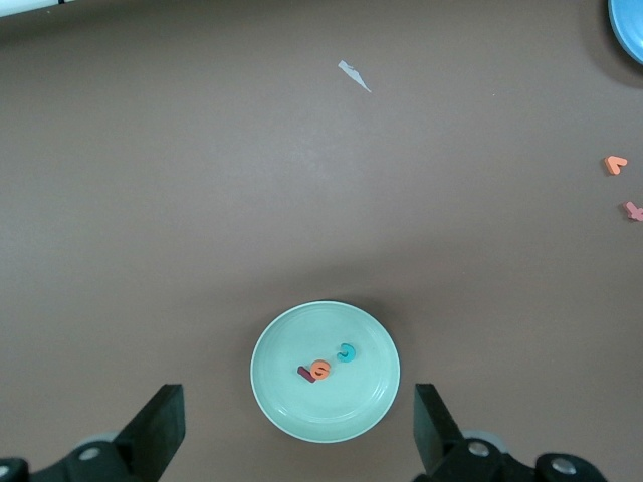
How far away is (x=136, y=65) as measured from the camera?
489 mm

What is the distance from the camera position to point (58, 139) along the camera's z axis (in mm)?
498

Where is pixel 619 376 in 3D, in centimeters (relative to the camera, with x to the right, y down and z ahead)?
(41.5, 18.4, 54.3)

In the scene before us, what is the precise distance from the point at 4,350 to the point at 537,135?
2.535ft

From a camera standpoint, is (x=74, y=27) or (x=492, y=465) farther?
(x=74, y=27)

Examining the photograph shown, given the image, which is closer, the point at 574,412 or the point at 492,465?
the point at 492,465

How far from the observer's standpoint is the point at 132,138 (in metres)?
0.499

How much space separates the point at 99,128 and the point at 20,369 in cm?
35.0

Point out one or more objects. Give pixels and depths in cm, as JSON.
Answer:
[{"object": "green plate", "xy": [352, 407], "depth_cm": 53.5}]

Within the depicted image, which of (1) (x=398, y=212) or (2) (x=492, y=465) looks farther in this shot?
(1) (x=398, y=212)

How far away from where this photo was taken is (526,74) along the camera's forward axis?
0.495 m

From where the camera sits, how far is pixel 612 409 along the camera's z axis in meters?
0.549

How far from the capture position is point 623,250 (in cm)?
52.2

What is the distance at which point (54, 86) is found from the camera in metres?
0.490

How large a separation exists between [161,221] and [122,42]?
229 millimetres

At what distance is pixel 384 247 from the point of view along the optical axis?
20.43 inches

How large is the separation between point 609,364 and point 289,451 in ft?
1.531

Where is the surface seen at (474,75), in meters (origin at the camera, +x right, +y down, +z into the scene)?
(0.192, -0.217, 0.494)
